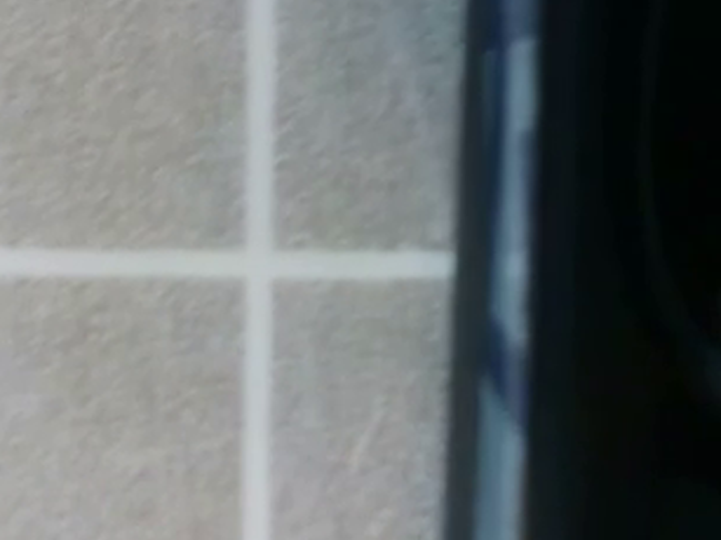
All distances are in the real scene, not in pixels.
| est. distance the spot at pixel <477, 212> to the spot at pixel <160, 341> | 0.037 m. |
| the spot at pixel <466, 339> depth from viewpoint | 0.153 m. |
| the spot at pixel <480, 416> distance to camera | 0.150 m. |
| Euclidean distance the spot at pixel <466, 339> to the spot at pixel <440, 351> | 0.003 m. |
| range the spot at pixel <407, 496> to the spot at pixel <480, 416> | 0.014 m. |
| the spot at pixel <407, 496> distance to camera | 0.156 m. |
| the spot at pixel <398, 374> depth estimate | 0.154 m. |
